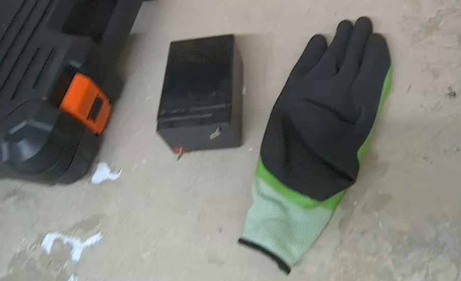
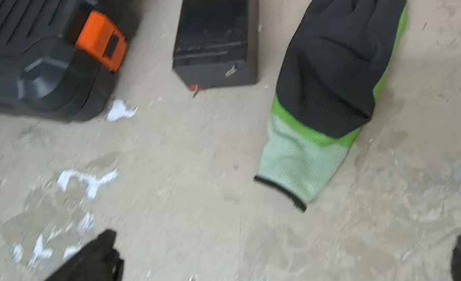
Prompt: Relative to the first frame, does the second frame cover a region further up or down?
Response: Down.

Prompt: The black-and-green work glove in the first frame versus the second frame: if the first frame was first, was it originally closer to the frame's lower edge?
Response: Yes.

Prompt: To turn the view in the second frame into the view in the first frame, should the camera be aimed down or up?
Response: Up.

